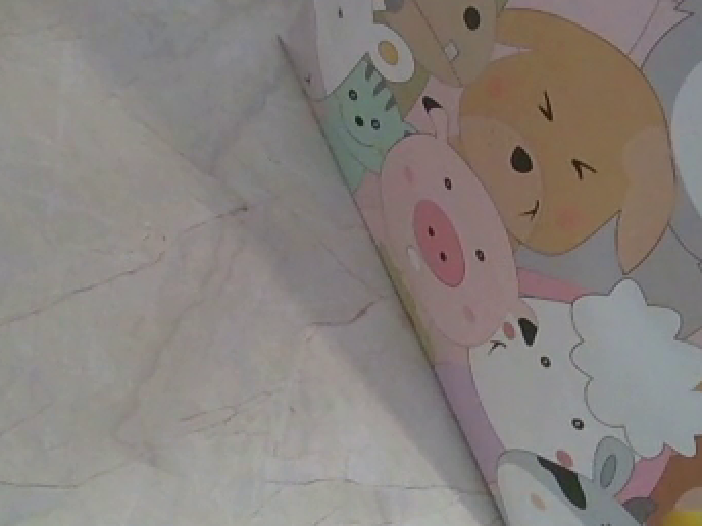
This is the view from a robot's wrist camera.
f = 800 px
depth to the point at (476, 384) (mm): 265
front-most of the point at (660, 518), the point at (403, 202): point at (660, 518)
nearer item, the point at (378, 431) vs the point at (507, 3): point at (507, 3)
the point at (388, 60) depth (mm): 252
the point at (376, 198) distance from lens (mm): 280
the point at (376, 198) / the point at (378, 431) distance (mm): 78
